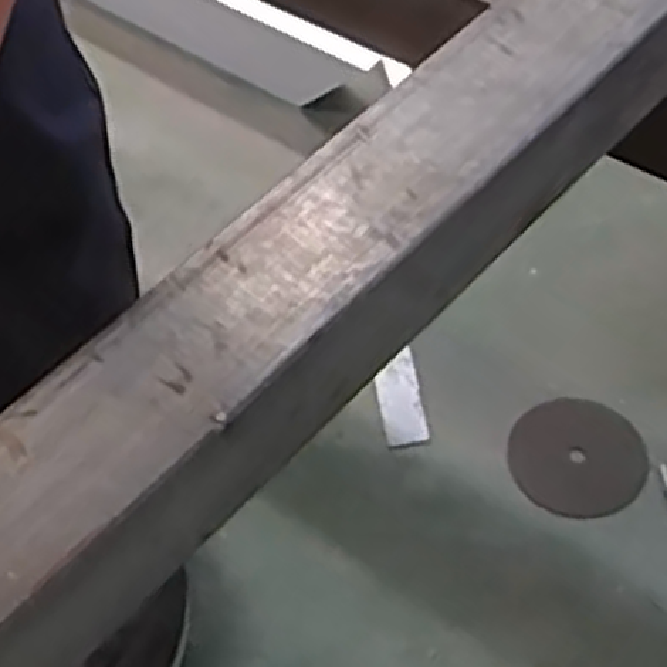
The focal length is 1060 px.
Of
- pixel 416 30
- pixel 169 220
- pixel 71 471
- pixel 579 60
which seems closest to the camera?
pixel 71 471

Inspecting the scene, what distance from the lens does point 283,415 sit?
1.553ft

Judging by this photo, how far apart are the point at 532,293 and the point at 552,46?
48.1cm

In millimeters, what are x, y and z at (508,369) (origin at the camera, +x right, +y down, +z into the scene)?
(162, 34, 988)

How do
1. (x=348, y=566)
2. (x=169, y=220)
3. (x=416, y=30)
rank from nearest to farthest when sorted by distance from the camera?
(x=416, y=30) → (x=348, y=566) → (x=169, y=220)

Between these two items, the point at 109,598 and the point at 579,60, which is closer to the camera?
the point at 109,598

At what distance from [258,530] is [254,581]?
0.045m

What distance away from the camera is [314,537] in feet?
2.910

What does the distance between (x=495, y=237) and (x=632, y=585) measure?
1.365 feet

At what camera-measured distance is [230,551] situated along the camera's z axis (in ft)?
2.884

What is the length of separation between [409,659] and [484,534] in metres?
0.131

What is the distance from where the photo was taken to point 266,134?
117.1 cm

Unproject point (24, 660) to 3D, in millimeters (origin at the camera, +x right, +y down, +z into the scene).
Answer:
(-129, 136, 430)

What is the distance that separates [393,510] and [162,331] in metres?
0.476

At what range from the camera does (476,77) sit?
0.560 meters

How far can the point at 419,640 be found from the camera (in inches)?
32.92

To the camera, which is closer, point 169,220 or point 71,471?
point 71,471

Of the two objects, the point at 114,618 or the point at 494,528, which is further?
the point at 494,528

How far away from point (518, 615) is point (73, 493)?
1.707 ft

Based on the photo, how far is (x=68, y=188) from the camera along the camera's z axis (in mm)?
607

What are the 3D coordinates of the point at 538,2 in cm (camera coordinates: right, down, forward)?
(11.0, -17.8, 59.1)

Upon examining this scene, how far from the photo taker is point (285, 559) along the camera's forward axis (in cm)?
87.4

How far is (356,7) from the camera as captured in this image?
0.781 m
